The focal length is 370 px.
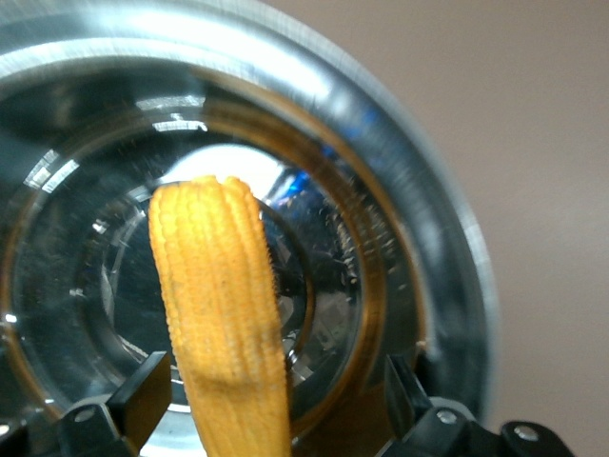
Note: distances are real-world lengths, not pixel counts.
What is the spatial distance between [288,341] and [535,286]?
0.182 m

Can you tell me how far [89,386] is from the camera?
214 millimetres

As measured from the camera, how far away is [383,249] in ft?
0.582

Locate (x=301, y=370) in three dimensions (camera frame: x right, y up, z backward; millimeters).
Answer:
(-3, -84, -220)

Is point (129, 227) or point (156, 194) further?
point (129, 227)

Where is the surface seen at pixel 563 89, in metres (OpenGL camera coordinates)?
(0.177, 0.096, -0.251)

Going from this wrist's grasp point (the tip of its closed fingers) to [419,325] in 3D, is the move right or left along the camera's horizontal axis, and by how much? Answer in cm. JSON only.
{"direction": "right", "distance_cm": 5.2}

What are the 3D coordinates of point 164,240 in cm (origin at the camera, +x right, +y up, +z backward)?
(-5.9, -0.4, -15.1)

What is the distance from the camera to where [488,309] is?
0.394 ft

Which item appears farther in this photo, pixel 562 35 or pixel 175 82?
pixel 562 35

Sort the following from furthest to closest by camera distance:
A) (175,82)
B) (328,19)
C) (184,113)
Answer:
(328,19) > (184,113) > (175,82)

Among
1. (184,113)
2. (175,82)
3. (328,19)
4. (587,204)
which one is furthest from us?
(587,204)

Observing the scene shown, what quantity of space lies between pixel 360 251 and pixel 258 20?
121 mm

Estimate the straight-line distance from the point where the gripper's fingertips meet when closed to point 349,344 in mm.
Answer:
60

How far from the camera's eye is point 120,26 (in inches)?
4.67

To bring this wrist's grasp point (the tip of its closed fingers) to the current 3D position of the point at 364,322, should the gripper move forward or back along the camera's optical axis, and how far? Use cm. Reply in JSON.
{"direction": "forward", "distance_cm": 4.0}

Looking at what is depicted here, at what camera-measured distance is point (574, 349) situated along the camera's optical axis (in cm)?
26.8

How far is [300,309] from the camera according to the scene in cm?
21.9

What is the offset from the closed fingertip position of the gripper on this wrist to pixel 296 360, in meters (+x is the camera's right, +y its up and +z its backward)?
(0.005, -0.019, -0.057)

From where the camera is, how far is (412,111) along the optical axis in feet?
0.809

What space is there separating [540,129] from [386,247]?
6.76 inches

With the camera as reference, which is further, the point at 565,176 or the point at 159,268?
the point at 565,176

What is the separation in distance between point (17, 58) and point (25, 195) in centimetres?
8.1

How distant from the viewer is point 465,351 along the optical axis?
0.407 feet

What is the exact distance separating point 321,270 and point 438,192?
0.357ft

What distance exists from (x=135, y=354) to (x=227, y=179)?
0.135m

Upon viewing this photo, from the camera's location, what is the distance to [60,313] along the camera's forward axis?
21.0 centimetres
